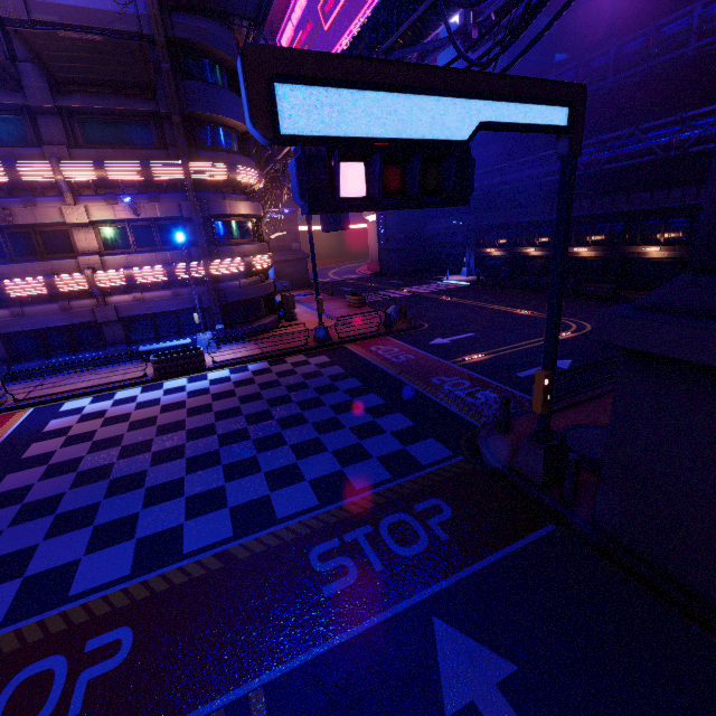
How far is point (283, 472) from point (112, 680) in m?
4.65

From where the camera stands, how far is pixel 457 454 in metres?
9.16

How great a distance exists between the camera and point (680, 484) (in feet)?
16.5

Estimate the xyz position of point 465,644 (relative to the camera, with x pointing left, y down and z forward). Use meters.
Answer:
(-1.50, 3.98, 4.96)

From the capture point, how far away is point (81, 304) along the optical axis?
58.2 ft

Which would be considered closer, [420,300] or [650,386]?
[650,386]

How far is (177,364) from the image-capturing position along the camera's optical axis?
1648 centimetres

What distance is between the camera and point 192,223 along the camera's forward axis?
19.2 m

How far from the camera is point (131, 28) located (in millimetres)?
15922

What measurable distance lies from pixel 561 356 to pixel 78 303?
2271 cm

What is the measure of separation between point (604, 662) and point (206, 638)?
5497 millimetres

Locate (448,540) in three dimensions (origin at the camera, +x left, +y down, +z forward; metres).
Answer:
(-1.67, 3.40, 6.65)

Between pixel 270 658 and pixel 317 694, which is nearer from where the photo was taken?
pixel 317 694

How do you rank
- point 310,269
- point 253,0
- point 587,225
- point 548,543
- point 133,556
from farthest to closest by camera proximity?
point 310,269 → point 587,225 → point 253,0 → point 133,556 → point 548,543

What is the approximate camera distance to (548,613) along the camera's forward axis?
527cm

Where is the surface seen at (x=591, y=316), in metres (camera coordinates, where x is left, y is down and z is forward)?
(-13.73, -2.47, 21.08)

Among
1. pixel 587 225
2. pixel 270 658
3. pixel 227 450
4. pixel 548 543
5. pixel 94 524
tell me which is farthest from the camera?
pixel 587 225

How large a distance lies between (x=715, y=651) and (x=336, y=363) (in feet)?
45.3

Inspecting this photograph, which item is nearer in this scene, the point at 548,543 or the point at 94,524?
the point at 548,543

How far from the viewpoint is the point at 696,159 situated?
21.7 metres

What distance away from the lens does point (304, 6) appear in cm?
1324

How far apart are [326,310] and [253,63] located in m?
24.7

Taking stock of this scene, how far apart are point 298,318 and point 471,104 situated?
2221 cm
